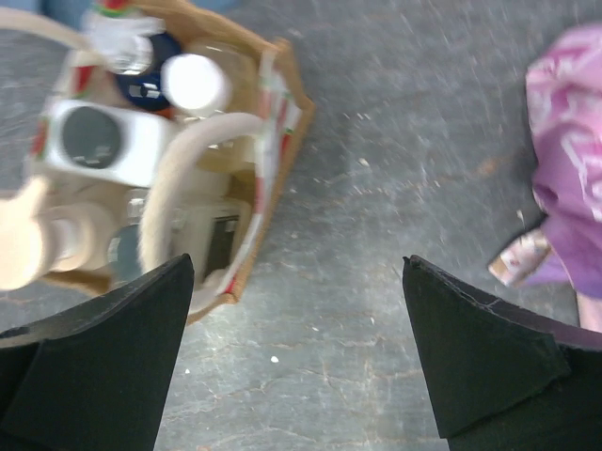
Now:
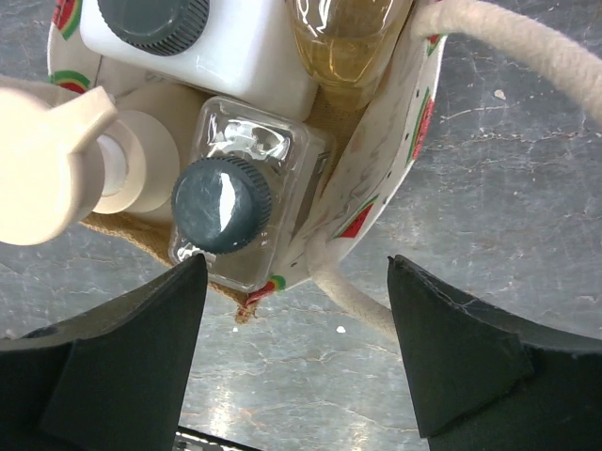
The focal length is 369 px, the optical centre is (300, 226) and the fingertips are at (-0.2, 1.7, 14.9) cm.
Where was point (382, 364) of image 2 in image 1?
[312, 385]
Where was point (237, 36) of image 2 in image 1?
[142, 153]
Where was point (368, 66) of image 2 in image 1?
[236, 159]
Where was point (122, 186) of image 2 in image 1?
[76, 252]
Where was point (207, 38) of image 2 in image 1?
[124, 156]
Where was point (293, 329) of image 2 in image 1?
[236, 364]
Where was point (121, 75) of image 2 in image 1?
[76, 178]
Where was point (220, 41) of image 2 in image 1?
[131, 157]
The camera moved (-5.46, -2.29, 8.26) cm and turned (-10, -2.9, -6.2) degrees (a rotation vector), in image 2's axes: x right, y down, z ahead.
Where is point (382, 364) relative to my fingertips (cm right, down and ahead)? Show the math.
Match in image 1: (312, 385)
Lens distortion: small
Without the rotation = (312, 385) rotated by (10, 2.9, 6.2) degrees = (317, 315)
Shift in x = 317 - 382 = -65 px
Pixels from centre = 317 - 300 = 17 px
Depth = (focal length * move right - pixels from centre * move ahead) / shift = (369 * (-5.46) - 17 * 8.26) / (-65) = (-2014.74 - 140.42) / (-65) = -2155.16 / (-65) = 33.2 cm
Right of the camera = (x - centre x) * depth / focal length = (382 - 300) * 33.2 / 369 = 7.4 cm
Down from the camera = (y - centre y) * depth / focal length = (364 - 226) * 33.2 / 369 = 12.4 cm
Offset = (right, down, depth) - fingertips = (7.4, 12.4, 33.2) - (-0.2, 1.7, 14.9) = (7.6, 10.7, 18.3) cm
Between the fingers? no
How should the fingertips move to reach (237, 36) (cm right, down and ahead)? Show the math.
Match in image 1: (142, 153)
Lens distortion: small
Without the rotation = (142, 153) rotated by (10, 2.9, 6.2) degrees = (168, 69)
Shift in x = 168 - 237 = -69 px
Pixels from centre = 168 - 300 = -132 px
Depth = (focal length * move right - pixels from centre * move ahead) / shift = (369 * (-5.46) - (-132) * 8.26) / (-69) = (-2014.74 - (-1090.32)) / (-69) = -924.42 / (-69) = 13.4 cm
Right of the camera ≈ -2.3 cm
Down from the camera ≈ -7.1 cm
Offset = (right, down, depth) - fingertips = (-2.3, -7.1, 13.4) - (-0.2, 1.7, 14.9) = (-2.1, -8.8, -1.5) cm
Between the fingers? no
